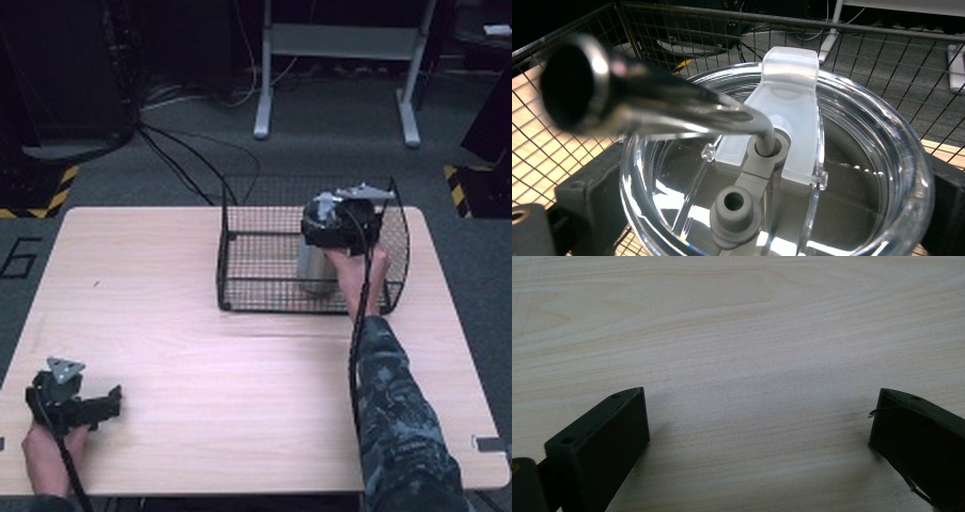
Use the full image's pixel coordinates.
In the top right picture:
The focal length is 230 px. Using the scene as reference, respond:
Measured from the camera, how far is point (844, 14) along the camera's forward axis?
5.460 feet

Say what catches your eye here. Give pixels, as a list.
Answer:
- grey rubber plug (733, 205)
- bent metal straw (645, 96)

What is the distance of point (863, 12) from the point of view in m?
1.68
